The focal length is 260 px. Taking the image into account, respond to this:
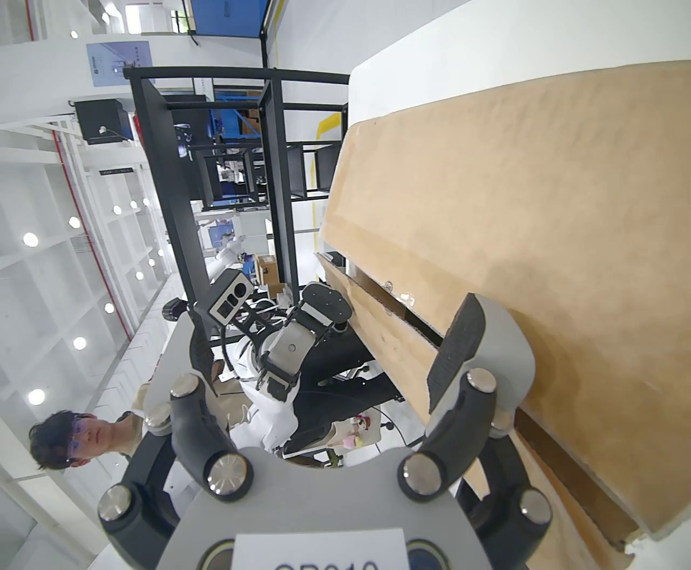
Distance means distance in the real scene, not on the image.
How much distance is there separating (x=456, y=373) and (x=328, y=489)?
47mm

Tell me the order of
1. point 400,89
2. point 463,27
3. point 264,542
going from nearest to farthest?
point 264,542
point 463,27
point 400,89

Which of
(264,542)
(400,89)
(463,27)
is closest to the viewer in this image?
(264,542)

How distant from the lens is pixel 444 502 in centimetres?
5.8

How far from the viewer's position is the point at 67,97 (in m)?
2.329

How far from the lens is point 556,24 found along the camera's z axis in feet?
0.649

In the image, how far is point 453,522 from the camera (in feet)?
0.182

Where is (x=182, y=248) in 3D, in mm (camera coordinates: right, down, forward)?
(-429, -99, 733)

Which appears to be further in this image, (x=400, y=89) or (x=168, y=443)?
(x=400, y=89)

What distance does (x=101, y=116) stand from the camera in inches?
97.46

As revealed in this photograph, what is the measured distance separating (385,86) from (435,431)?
56.7cm

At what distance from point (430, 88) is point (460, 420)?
1.474 feet

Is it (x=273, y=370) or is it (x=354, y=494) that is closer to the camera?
(x=354, y=494)

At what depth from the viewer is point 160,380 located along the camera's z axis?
0.079 meters

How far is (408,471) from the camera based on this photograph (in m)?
0.058

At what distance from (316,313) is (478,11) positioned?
0.396m

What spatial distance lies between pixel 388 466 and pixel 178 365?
0.068 metres

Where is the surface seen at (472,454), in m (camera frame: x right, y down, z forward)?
(0.033, 0.041, 0.062)

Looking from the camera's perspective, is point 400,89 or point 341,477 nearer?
point 341,477

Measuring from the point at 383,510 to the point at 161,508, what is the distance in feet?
0.184

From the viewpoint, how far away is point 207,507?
0.189ft

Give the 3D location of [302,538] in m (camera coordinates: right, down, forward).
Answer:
(-0.007, 0.053, 0.054)

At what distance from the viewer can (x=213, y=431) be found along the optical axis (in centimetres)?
6.5
